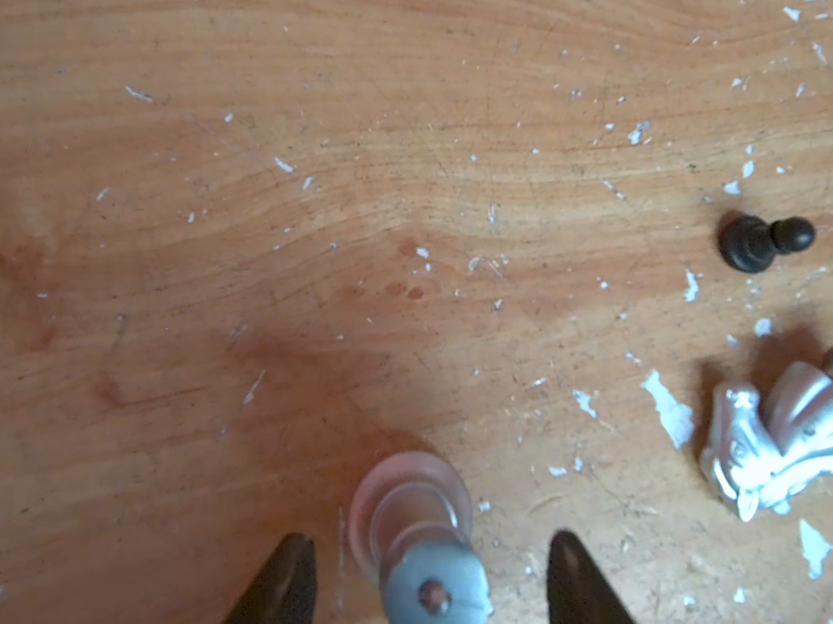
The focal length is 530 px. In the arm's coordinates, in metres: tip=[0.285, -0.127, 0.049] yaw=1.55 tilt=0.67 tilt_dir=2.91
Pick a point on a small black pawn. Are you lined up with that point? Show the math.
Small black pawn: pixel (754, 241)
Spot straight below the gripper: (427, 559)
Gap right in the image ≈ 0.095 m
Gap up in the image ≈ 0.062 m
Image right, in the arm's axes = (cos(yaw), sin(yaw)) = (cos(1.55), sin(1.55)) = (0.021, 1.000)
Image up, in the arm's axes = (-sin(yaw), cos(yaw)) = (-1.000, 0.021)
Move = gap right × image right + gap up × image up = 0.095 × (0.021, 1.000) + 0.062 × (-1.000, 0.021) = (-0.060, 0.096) m
New position = tip + move = (0.285, -0.127) + (-0.060, 0.096) = (0.225, -0.031) m
Length of the move = √((-0.060)² + 0.096²) = 0.113 m
Lined up (within 0.02 m)? 0.113 ≥ 0.02, so no
